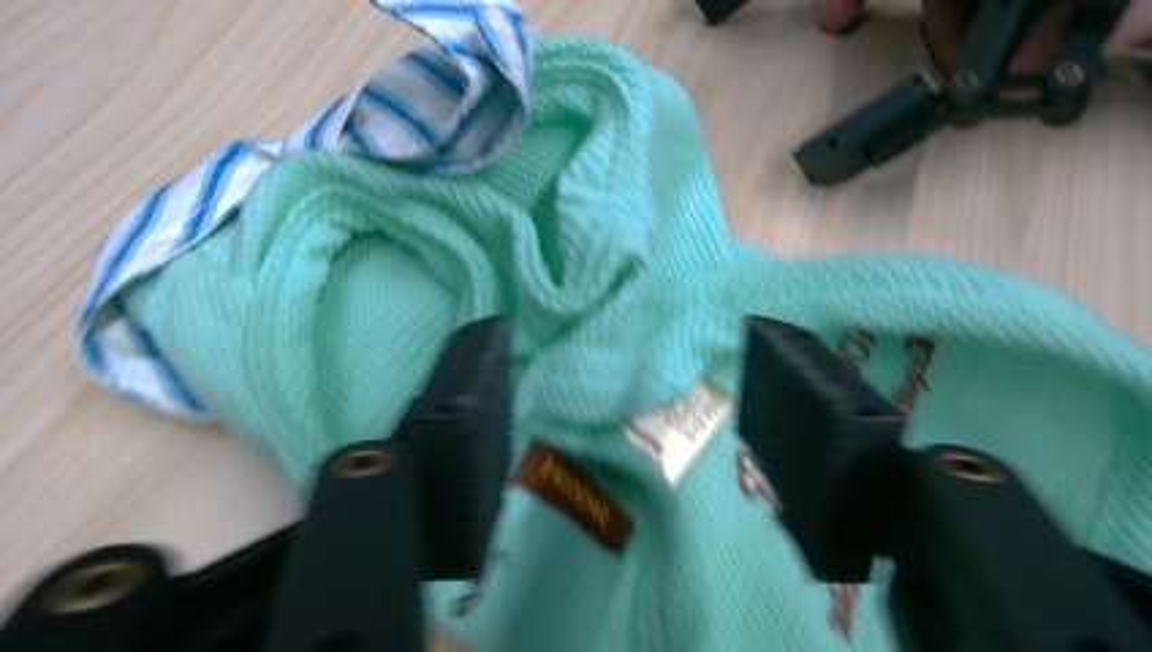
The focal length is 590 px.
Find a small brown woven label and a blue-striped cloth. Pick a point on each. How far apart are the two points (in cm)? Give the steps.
Small brown woven label: at (550, 474), depth ≈ 13.2 cm
Blue-striped cloth: at (433, 115), depth ≈ 15.0 cm
Difference in the image plane ≈ 9.2 cm
Depth difference = 15.0 - 13.2 = 1.8 cm
Straight-line distance = √(difference in the image plane² + depth difference²) = √(9.2² + 1.8²) = 9.4 cm
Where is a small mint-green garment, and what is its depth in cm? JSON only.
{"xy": [302, 316], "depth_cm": 14.0}
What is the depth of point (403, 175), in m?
0.150
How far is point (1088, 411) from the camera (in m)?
0.150
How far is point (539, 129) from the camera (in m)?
0.156
